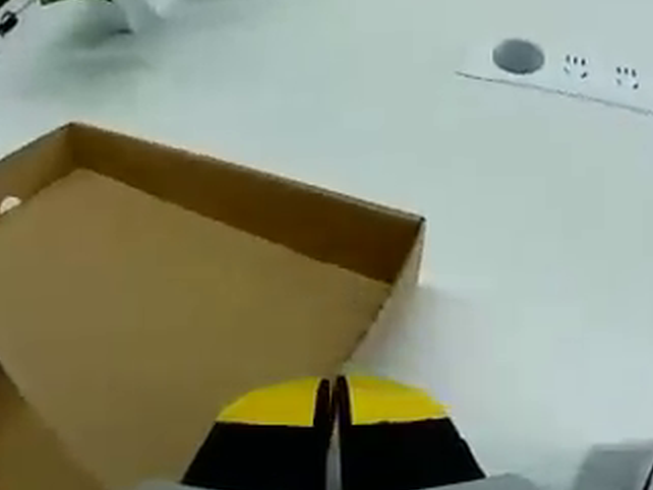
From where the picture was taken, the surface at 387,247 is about 20.5 centimeters away.
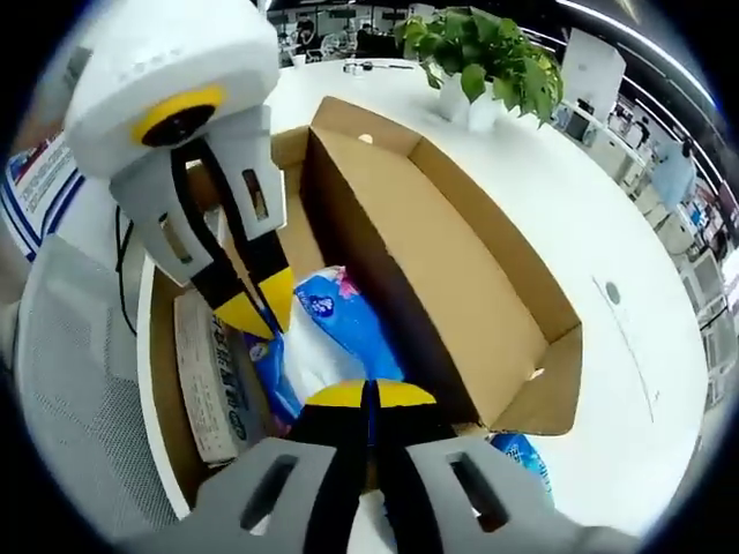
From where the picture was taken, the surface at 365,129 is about 25.5 centimeters away.
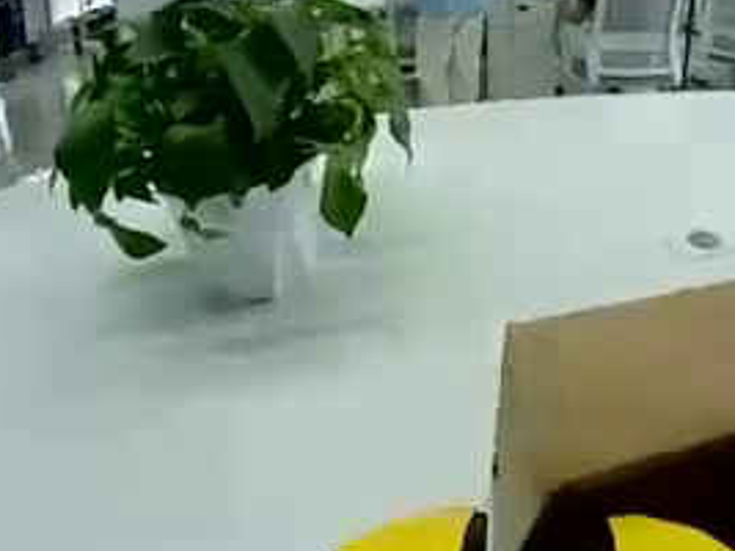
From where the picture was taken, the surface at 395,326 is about 52.5 centimeters away.
